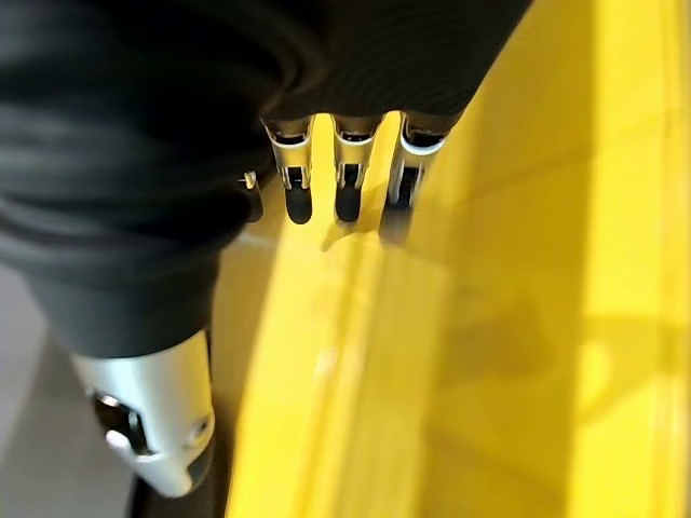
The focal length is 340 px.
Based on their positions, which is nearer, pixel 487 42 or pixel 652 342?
pixel 487 42

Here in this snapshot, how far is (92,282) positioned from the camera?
56 mm

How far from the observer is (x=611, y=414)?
0.108 meters

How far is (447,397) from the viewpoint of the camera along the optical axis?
0.135m

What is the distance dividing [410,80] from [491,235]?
8.7 centimetres

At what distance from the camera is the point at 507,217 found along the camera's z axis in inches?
5.39

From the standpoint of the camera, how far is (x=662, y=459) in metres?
0.099

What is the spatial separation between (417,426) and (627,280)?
0.298 ft

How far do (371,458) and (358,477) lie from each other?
0.011 metres

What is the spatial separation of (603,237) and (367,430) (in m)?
0.117

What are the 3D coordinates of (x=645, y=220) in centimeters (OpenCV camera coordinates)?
(10.5, -1.8, 11.4)

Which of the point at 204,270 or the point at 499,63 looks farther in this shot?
the point at 499,63

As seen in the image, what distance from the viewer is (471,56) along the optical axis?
0.067m

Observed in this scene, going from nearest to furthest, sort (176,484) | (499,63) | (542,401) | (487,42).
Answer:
(487,42), (176,484), (542,401), (499,63)

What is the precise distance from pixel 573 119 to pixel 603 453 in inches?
4.68

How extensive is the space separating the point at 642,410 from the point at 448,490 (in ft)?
0.226

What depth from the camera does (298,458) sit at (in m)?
0.165

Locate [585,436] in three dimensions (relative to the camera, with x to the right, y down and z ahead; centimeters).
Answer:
(8.3, 5.2, 11.0)

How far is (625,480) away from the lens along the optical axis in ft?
0.336

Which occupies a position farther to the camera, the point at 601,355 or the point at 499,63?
the point at 499,63

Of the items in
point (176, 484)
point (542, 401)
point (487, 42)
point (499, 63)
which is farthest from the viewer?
point (499, 63)

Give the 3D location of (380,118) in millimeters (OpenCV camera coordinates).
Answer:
(16, -50, 108)

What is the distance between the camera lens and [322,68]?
6.4cm
